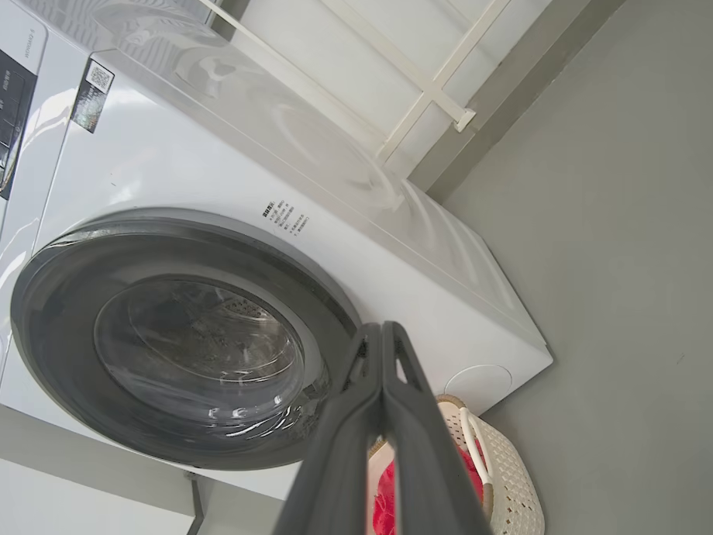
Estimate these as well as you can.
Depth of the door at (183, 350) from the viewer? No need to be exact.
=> I'd estimate 615 millimeters.
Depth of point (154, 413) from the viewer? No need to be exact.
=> I'd estimate 626 millimeters.
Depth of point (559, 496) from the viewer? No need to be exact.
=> I'd estimate 482 millimeters.
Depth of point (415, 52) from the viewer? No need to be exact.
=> I'd estimate 1315 millimeters.
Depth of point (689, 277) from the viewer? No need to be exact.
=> I'd estimate 494 millimeters.
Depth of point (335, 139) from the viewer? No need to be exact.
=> I'd estimate 743 millimeters.
